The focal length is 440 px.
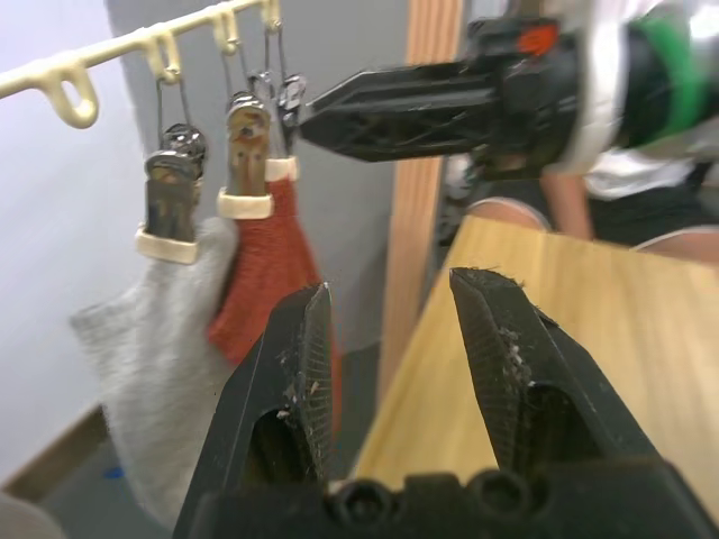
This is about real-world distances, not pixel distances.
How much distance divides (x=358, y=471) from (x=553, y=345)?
0.790ft

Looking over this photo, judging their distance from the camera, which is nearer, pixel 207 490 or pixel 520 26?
pixel 207 490

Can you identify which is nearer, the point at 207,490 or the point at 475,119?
the point at 207,490

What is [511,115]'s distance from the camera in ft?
0.513

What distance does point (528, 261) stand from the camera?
0.479m

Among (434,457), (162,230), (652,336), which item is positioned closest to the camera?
(162,230)

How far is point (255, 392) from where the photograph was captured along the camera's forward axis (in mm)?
68

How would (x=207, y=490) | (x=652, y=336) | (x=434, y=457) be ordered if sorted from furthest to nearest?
(x=652, y=336)
(x=434, y=457)
(x=207, y=490)

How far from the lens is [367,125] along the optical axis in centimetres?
16.0

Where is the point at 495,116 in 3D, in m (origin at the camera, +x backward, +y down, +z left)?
(-0.157, -0.054, -0.047)

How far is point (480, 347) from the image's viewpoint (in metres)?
0.085

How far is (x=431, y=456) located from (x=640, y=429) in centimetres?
25.0

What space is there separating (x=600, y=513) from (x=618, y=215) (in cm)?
94.0

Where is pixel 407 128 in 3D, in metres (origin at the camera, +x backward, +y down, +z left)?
(-0.160, -0.050, -0.016)

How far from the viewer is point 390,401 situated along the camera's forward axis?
12.67 inches

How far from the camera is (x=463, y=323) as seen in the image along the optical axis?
0.099 m

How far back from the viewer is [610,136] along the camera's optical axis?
16.3cm

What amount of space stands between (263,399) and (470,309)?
4.7cm

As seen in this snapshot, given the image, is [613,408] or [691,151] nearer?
[613,408]

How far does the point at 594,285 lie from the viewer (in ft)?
1.477

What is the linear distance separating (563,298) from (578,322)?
3.5cm

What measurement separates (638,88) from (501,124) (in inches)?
1.95

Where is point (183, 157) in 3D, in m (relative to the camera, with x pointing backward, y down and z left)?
(-0.129, -0.032, 0.053)
